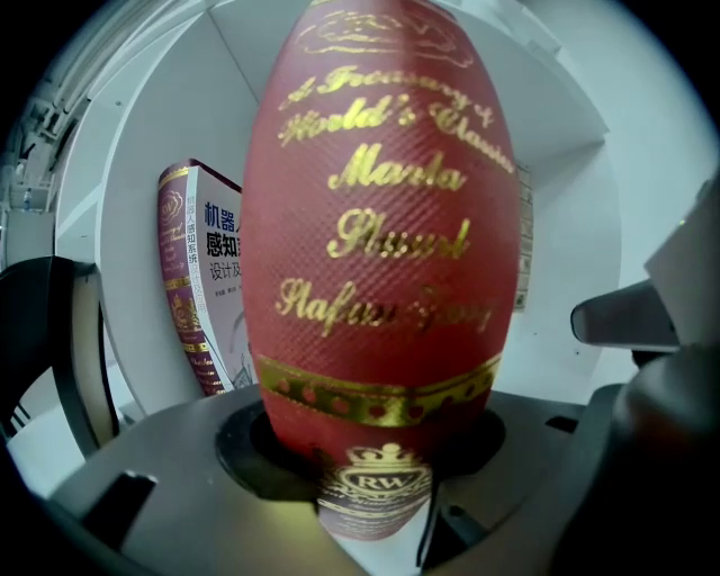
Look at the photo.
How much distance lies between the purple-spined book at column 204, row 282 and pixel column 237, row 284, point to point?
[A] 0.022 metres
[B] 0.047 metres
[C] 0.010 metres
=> [B]
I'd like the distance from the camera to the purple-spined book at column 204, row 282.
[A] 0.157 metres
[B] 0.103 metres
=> [B]
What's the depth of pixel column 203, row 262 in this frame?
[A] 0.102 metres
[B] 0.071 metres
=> [A]
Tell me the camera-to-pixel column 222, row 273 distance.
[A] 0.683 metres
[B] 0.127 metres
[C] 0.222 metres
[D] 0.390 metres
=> [B]
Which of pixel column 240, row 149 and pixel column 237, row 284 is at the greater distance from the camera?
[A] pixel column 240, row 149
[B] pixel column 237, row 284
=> [A]
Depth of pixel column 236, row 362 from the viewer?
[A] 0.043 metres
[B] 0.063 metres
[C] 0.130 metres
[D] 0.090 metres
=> [C]
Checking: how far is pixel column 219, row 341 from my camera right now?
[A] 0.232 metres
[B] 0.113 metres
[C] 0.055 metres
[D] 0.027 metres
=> [B]
